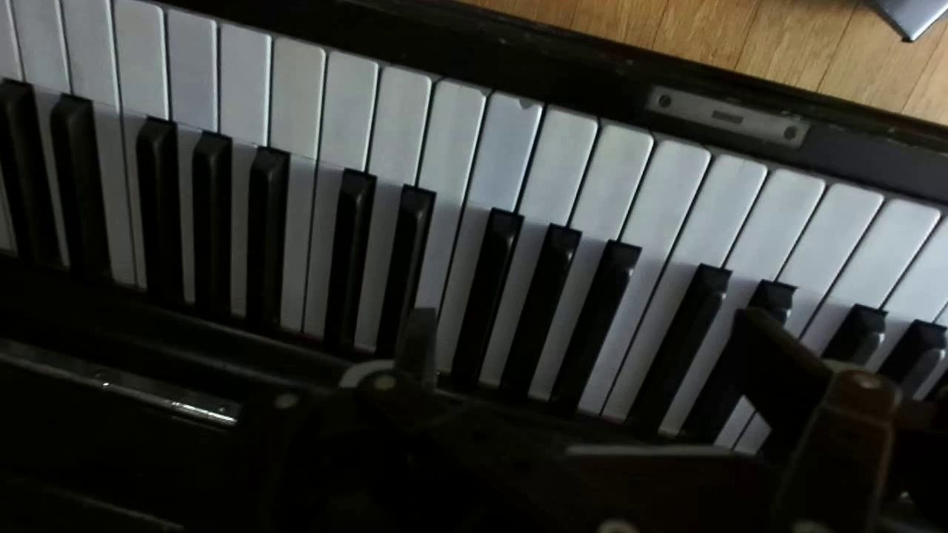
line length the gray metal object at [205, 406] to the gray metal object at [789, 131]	28.5 cm
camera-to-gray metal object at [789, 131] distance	23.2 cm
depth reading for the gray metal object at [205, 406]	24.8 cm
